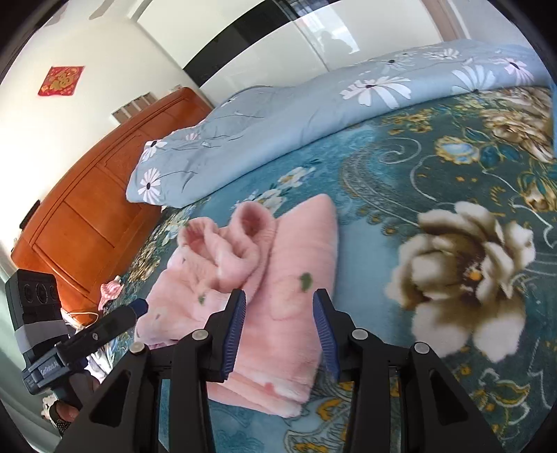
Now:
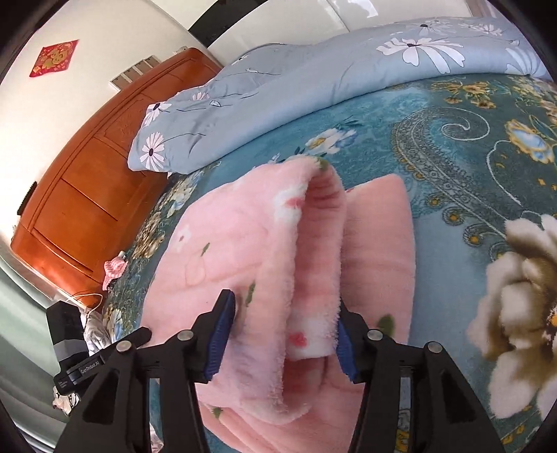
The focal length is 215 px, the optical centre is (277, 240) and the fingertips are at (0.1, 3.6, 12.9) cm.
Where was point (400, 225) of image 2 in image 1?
[326, 224]
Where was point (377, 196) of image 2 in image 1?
[312, 208]
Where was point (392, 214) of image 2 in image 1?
[321, 218]
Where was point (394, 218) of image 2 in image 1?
[322, 220]
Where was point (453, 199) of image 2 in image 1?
[377, 207]
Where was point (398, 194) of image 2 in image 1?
[325, 206]
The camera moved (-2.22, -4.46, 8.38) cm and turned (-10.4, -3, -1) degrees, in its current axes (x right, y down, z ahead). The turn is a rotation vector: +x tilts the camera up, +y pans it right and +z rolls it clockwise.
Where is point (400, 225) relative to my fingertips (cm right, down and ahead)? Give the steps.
Match in image 1: (326, 224)
Lens distortion: too large to triangulate
Estimated depth ≈ 13.0 cm
Right of the camera ≈ 8.5 cm
Down from the camera ≈ -1.0 cm
Offset = (right, down, depth) − fingertips = (8.5, -1.0, 13.0) − (0.1, 3.6, 12.9) = (8.4, -4.6, 0.1) cm
Would the fingertips close on that exact spot? no
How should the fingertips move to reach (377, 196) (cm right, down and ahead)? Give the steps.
Match in image 1: (312, 208)
Lens distortion: too large to triangulate
Estimated depth ≈ 14.7 cm
Right of the camera ≈ 7.6 cm
Down from the camera ≈ -3.3 cm
Offset = (right, down, depth) − fingertips = (7.6, -3.3, 14.7) − (0.1, 3.6, 12.9) = (7.5, -6.9, 1.8) cm
Would the fingertips close on that exact spot? no
